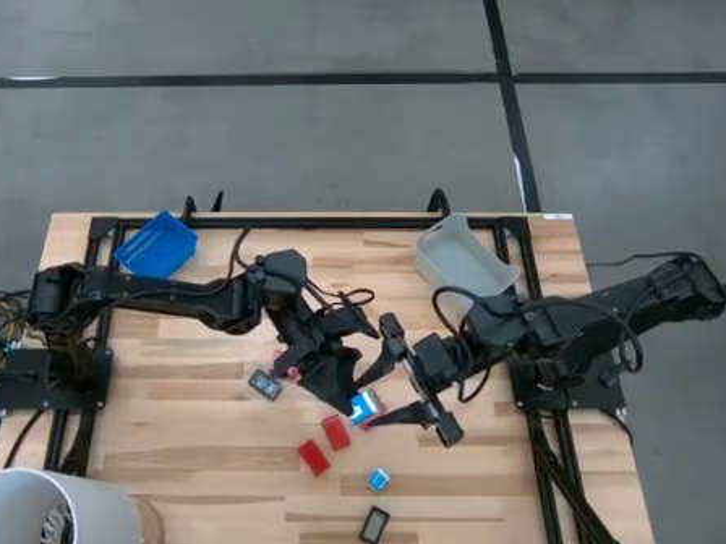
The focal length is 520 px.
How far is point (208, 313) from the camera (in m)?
0.703
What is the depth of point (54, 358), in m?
0.864
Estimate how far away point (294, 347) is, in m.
0.619
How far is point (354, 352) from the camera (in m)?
0.740
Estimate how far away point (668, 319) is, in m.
0.728
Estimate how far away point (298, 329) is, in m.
0.694
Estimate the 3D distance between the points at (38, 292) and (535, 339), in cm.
63.8
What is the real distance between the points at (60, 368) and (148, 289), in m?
0.317
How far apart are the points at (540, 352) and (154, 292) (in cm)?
49.3
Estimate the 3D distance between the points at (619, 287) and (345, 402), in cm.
37.8
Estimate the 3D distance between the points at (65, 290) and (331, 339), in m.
0.366
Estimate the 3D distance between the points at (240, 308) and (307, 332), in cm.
10.0
